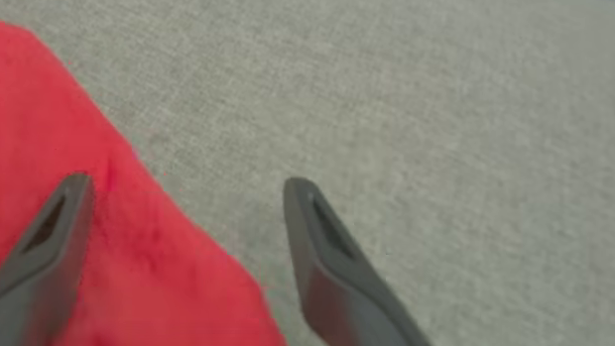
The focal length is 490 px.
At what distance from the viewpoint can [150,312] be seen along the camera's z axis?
0.303ft

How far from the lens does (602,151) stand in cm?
17.5

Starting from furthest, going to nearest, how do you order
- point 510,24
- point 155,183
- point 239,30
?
point 510,24 → point 239,30 → point 155,183

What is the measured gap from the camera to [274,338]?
0.100 m

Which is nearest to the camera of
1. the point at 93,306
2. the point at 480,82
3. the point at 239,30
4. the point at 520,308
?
the point at 93,306

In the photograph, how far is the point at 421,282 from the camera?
125mm

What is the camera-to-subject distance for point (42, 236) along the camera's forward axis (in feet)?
0.259

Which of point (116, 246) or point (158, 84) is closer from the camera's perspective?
point (116, 246)

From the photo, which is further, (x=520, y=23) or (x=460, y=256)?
(x=520, y=23)

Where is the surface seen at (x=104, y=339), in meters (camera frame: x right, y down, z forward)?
(-0.038, 0.032, 0.086)

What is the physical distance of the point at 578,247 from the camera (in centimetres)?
14.8

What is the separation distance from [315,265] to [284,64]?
8.2cm

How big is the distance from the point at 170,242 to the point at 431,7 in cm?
14.0

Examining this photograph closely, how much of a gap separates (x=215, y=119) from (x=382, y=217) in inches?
1.98

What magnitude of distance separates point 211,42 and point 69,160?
62mm

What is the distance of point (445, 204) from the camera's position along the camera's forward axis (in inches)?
5.53

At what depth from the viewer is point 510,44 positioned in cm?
19.5

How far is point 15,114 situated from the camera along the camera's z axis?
0.101 metres

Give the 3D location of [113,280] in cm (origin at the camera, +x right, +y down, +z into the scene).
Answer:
(-4.0, 2.2, 9.5)

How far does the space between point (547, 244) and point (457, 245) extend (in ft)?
0.088

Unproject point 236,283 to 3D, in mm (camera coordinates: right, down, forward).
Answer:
(-15, 23, 101)

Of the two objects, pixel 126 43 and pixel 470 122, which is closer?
pixel 126 43
